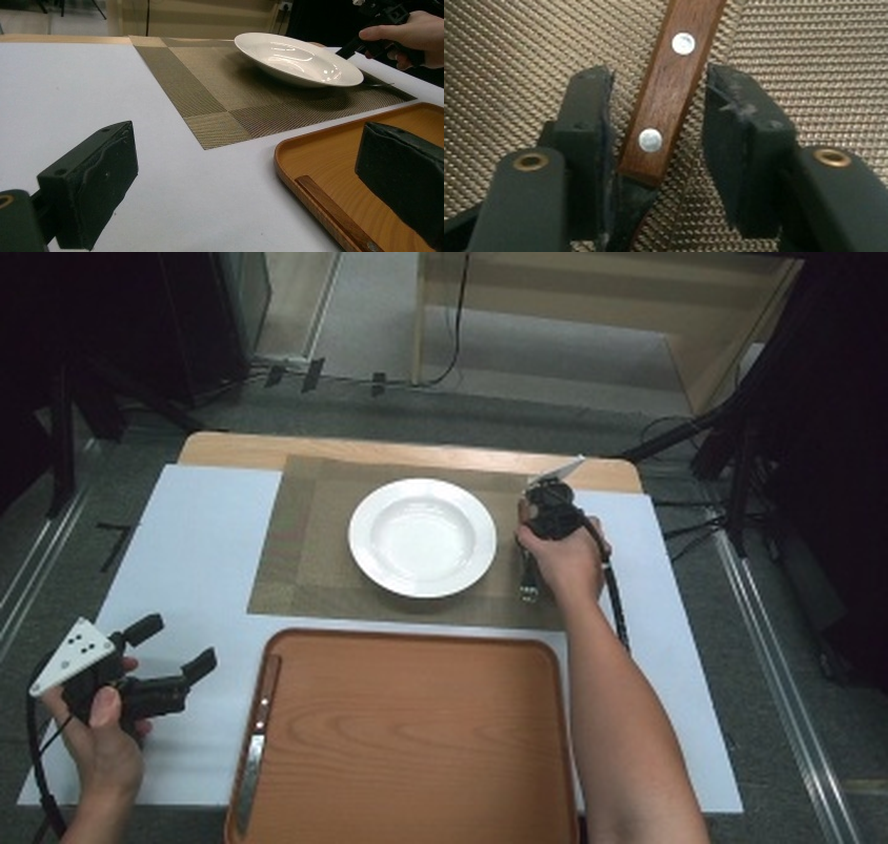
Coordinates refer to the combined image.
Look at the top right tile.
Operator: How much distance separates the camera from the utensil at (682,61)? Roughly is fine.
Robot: 10cm
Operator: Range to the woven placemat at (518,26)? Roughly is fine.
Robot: 12cm
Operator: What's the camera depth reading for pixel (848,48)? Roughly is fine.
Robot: 12cm
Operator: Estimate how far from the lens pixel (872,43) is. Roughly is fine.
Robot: 12cm
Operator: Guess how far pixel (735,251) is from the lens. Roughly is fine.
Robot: 11cm
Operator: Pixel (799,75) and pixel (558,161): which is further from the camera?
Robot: Pixel (799,75)
